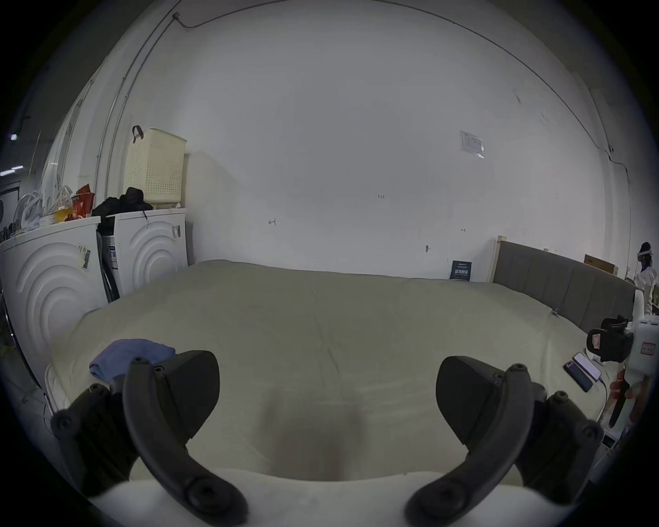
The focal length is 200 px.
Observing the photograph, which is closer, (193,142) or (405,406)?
(405,406)

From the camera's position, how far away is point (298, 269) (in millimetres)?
1202

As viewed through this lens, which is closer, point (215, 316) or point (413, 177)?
point (215, 316)

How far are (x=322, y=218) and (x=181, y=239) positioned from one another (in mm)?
923

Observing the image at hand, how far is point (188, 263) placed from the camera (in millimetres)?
1225

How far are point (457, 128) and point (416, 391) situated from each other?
1.530m

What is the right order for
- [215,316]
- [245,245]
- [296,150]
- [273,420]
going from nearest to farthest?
1. [273,420]
2. [215,316]
3. [296,150]
4. [245,245]

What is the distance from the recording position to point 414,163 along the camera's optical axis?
3.378 feet

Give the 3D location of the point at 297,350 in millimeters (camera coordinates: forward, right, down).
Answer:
(430, -78, 206)

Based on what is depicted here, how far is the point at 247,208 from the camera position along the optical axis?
1.127 m

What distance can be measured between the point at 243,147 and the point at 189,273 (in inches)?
33.36

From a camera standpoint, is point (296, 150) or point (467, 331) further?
point (296, 150)

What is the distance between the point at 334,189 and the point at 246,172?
57.3 centimetres

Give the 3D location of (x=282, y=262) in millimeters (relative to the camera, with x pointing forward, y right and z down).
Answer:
(1197, -298, -11)

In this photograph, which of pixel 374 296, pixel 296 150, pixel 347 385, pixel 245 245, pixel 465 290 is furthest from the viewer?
pixel 245 245

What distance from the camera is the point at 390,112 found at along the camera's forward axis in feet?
3.121

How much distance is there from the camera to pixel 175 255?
960 mm

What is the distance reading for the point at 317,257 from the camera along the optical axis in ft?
3.877

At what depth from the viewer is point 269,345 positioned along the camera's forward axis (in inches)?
17.22

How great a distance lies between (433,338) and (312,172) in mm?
1037

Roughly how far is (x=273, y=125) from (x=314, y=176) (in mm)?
453

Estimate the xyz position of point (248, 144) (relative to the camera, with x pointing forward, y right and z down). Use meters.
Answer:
(1.029, -0.522, -0.771)

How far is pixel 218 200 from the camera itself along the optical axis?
3.670 feet
